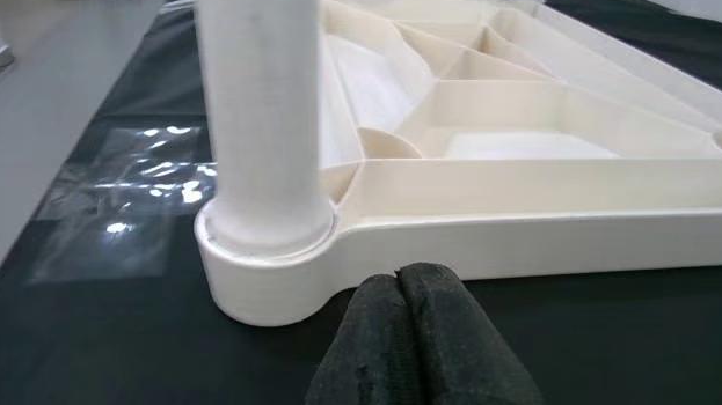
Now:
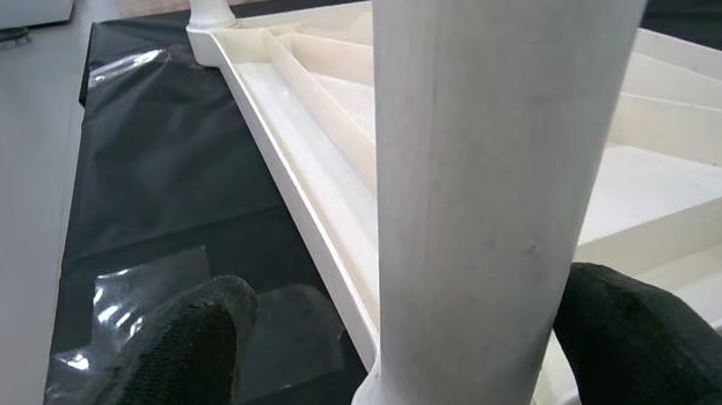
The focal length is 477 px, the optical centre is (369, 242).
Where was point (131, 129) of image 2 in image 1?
[178, 46]
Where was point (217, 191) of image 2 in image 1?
hidden
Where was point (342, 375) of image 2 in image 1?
hidden
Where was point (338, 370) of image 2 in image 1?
hidden
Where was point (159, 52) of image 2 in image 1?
out of view
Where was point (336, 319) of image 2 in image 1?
hidden
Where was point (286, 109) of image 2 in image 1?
hidden
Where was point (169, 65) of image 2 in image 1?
hidden
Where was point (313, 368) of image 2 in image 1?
hidden
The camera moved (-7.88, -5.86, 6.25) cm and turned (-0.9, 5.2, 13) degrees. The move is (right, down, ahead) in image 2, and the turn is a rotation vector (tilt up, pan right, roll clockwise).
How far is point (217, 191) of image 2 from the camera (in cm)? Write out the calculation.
Match in image 1: hidden, so can't triangulate
Depth by eye ≈ 31.1 cm
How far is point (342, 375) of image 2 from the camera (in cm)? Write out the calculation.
Match in image 1: hidden, so can't triangulate
Depth by eye ≈ 20.1 cm
